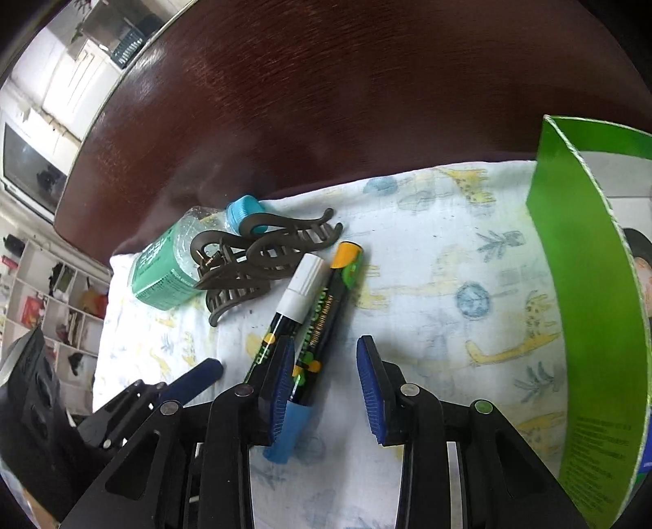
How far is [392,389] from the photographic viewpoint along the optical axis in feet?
0.260

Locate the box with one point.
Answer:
[587, 325]

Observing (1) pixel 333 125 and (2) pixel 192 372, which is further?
(2) pixel 192 372

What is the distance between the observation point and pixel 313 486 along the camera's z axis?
107 mm

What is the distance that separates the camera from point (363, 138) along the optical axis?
0.124 meters

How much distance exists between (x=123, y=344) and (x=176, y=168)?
0.256m

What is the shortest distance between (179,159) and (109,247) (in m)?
0.254

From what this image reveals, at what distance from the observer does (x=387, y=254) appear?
0.479 ft

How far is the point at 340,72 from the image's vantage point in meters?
0.088

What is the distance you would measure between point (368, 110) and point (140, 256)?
227 millimetres

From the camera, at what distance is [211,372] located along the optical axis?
15.2 cm

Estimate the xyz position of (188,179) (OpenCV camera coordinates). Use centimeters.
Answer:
(-10.4, -7.5, 16.0)

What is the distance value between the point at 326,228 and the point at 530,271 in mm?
132

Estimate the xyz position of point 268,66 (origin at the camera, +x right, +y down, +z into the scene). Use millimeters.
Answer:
(-27, -101, 86)

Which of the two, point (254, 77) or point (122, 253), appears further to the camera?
point (122, 253)

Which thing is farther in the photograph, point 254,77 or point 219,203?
point 219,203

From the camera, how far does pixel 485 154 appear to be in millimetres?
114

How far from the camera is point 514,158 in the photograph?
0.358ft
